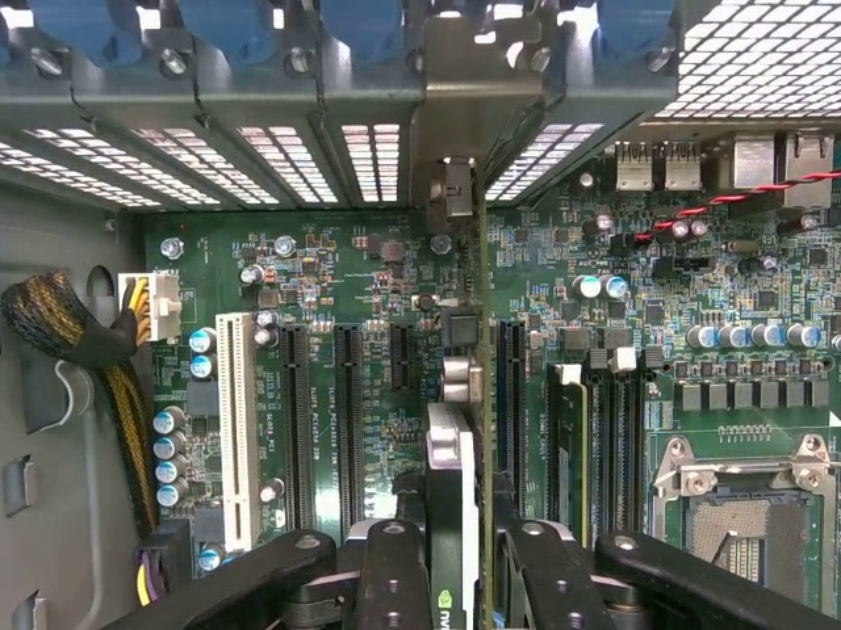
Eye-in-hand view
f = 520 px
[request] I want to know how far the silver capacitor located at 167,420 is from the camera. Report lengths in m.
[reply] 0.188 m
